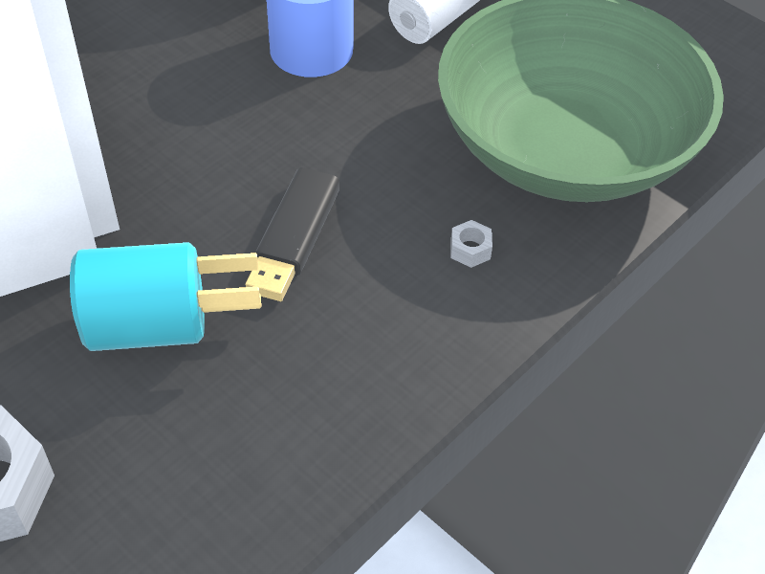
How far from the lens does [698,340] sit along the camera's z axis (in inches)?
32.02

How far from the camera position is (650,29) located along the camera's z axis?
41.1 centimetres

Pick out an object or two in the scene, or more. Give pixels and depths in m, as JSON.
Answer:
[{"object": "nut", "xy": [474, 235], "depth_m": 0.382}, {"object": "USB stick", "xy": [293, 231], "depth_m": 0.374}]

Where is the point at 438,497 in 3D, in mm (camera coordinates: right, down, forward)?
(62, 234, 1294)

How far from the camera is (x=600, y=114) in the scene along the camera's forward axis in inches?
16.40

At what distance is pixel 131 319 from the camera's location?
33.5cm

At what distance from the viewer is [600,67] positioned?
0.423m

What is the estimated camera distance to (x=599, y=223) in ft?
1.280

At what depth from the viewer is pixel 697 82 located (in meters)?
0.398

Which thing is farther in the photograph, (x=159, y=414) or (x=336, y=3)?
(x=336, y=3)

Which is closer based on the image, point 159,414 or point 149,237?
point 159,414

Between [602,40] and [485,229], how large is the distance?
0.094m

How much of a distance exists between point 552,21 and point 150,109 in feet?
0.485

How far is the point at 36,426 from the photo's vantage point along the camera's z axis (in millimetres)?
338

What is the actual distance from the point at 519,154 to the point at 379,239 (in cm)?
6.0

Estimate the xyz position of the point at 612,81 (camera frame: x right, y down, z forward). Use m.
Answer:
(0.083, -0.074, 0.422)

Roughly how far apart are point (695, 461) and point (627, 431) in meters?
0.064

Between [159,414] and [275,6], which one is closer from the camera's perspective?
[159,414]
